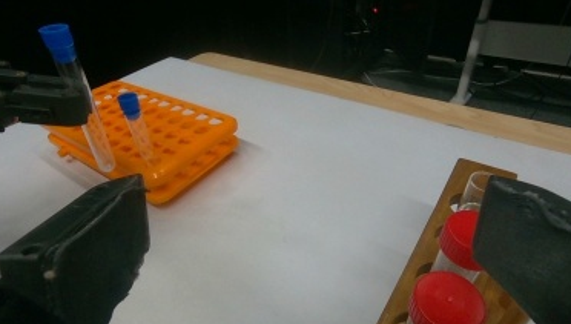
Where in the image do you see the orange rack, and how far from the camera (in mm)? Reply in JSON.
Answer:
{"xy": [188, 138], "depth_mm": 350}

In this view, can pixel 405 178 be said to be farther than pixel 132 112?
Yes

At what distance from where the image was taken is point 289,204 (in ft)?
1.069

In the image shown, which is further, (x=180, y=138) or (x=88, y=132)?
(x=180, y=138)

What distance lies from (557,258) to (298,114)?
41.0 centimetres

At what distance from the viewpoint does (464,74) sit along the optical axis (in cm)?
158.4

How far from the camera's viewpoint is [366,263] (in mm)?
268

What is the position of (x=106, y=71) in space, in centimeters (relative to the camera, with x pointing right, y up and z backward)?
(-60.4, 30.6, -110.9)

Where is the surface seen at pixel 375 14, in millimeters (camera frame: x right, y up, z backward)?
(515, 847, -1944)

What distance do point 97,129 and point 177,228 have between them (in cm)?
11.8

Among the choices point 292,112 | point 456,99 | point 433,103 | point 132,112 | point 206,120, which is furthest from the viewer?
point 456,99

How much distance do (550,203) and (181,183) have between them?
0.307m

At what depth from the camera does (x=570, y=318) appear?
64mm

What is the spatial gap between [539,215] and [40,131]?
0.585 meters

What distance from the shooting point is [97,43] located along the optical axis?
1.064 m

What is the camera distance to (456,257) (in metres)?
0.123

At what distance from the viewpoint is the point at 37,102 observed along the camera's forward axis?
0.687ft

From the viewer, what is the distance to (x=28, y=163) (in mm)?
414
